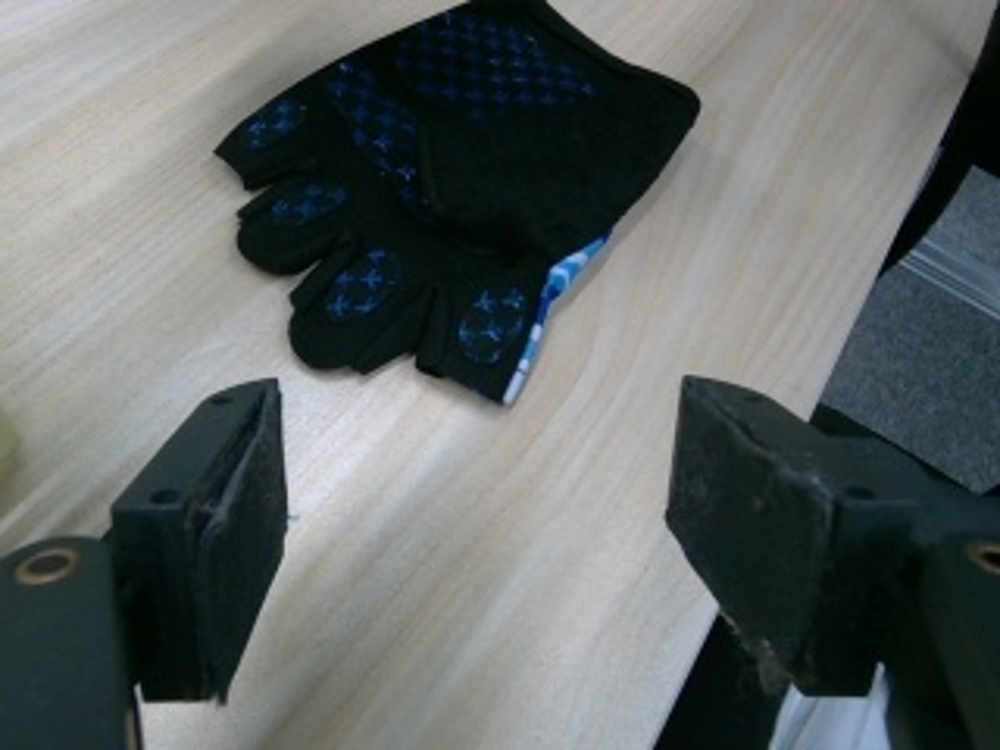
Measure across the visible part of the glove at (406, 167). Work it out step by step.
True size: about 8.4 cm
Edges: (288, 91), (574, 275)
Apparent size = sqrt((574 - 288)^2 + (275 - 91)^2) = 340 px
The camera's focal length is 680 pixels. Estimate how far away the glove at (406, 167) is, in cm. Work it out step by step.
Depth = focal length * true size / apparent size = 680 * 8.4 / 340 = 16.8 cm
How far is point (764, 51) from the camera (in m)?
0.225
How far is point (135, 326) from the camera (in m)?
0.144
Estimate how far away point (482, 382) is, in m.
0.144
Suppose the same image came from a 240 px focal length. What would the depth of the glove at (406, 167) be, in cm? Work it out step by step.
Depth = focal length * true size / apparent size = 240 * 8.4 / 340 = 5.9 cm
